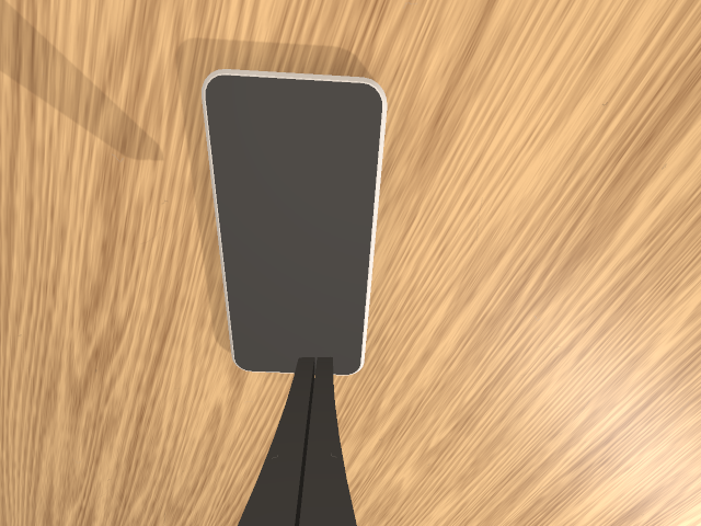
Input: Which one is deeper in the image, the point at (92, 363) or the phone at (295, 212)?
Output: the point at (92, 363)
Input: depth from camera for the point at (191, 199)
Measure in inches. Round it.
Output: ~7 inches
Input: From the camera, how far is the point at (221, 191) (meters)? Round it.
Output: ~0.16 meters
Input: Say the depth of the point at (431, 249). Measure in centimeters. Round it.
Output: ~18 centimeters
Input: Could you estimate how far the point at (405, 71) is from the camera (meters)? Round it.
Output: ~0.14 meters
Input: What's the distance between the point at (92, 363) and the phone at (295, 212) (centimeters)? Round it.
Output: ~15 centimeters
